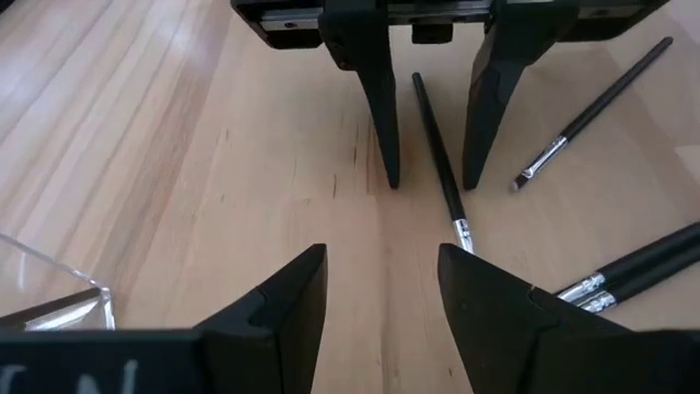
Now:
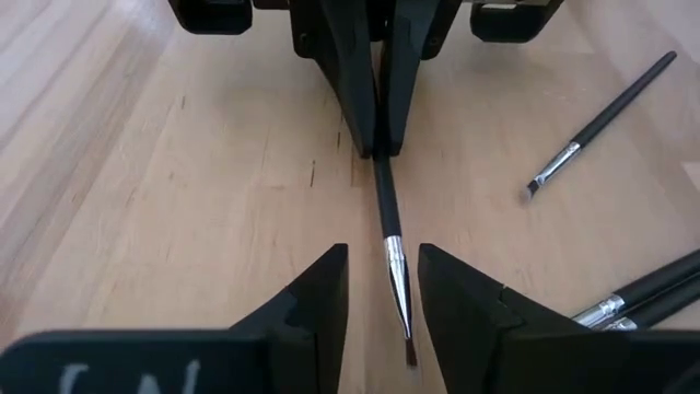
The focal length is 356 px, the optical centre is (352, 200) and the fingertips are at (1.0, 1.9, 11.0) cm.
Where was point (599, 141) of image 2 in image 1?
[588, 133]
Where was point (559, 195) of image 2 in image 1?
[549, 186]
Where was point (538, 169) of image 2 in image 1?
[528, 163]
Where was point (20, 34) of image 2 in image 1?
[104, 89]
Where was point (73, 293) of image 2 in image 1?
[160, 293]
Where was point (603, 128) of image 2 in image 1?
[590, 121]
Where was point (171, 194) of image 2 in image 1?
[223, 211]
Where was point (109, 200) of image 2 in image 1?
[178, 219]
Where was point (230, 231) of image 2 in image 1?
[272, 239]
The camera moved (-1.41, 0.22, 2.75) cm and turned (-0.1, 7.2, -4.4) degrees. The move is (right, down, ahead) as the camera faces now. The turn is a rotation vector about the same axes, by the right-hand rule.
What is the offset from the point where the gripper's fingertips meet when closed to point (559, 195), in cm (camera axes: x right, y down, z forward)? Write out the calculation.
Match in image 1: (549, 186)
Lens distortion: small
With the camera's turn undone = (549, 186) rotated by (0.1, -7.2, 4.4) degrees = (495, 199)
Disparity in x = 495 - 559 = -64 px
Pixels from centre = 495 - 352 = 143 px
Depth = (focal length * move right - pixels from centre * move ahead) / disparity = (356 * (-1.41) - 143 * 2.75) / (-64) = (-501.96 - 393.25) / (-64) = -895.21 / (-64) = 14.0 cm
Right of the camera = (x - centre x) * depth / focal length = (559 - 352) * 14.0 / 356 = 8.1 cm
Down from the camera = (y - centre y) * depth / focal length = (195 - 200) * 14.0 / 356 = -0.2 cm
From the fingertips = (right, down, depth) - fingertips = (8.1, -0.2, 14.0) - (1.0, 1.9, 11.0) = (7.1, -2.1, 3.0) cm
Between the fingers? no
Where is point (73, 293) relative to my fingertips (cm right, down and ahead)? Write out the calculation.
Match in image 1: (160, 293)
Lens distortion: small
With the camera's turn undone = (160, 293) rotated by (0.1, -7.2, 4.4) degrees = (90, 282)
Disparity in x = 90 - 73 = 17 px
Pixels from centre = 90 - 352 = -262 px
Depth = (focal length * move right - pixels from centre * move ahead) / disparity = (356 * (-1.41) - (-262) * 2.75) / 17 = (-501.96 - (-720.5)) / 17 = 218.54 / 17 = 12.9 cm
Right of the camera: about -10.3 cm
Down from the camera: about 3.4 cm
From the fingertips = (right, down, depth) - fingertips = (-10.3, 3.4, 12.9) - (1.0, 1.9, 11.0) = (-11.3, 1.5, 1.9) cm
Between the fingers? no
